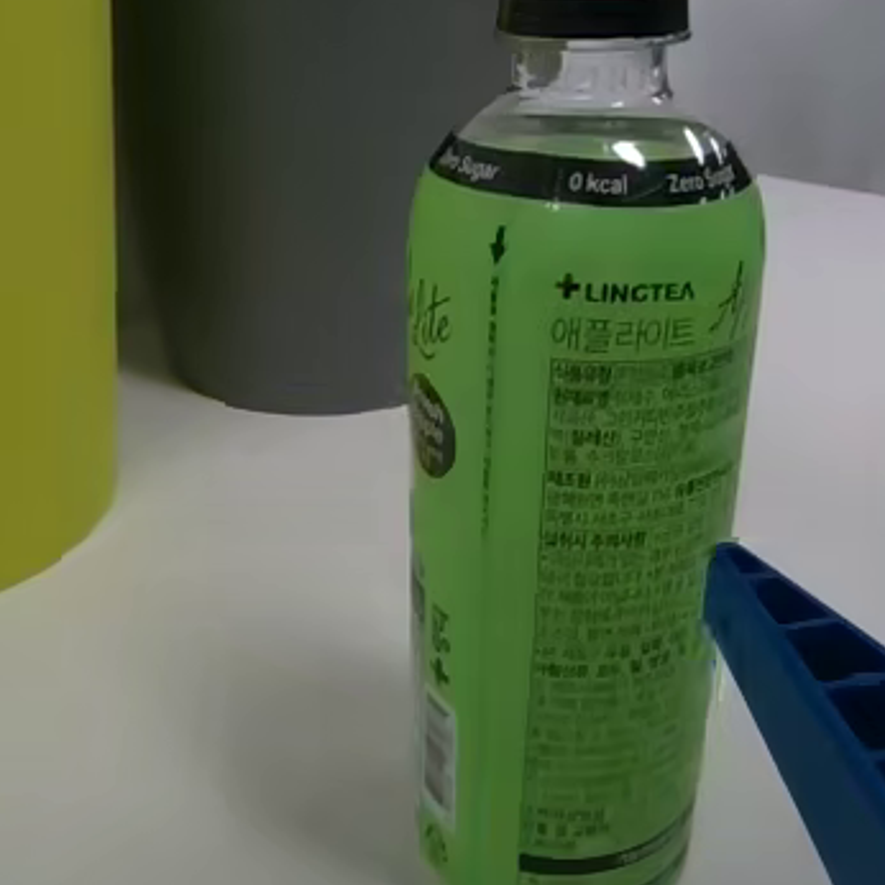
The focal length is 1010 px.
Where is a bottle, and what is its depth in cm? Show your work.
Pixel: (589, 459)
Edge pixels: (410, 418), (745, 418)
Size in the image = 745 - 410 = 335 px
Physical size ≈ 6.0 cm
Depth = focal length · physical size / size in the image = 1010 · 6.0 / 335 = 18.1 cm
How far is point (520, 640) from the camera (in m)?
0.183
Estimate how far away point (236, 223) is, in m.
0.410
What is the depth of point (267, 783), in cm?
25.3
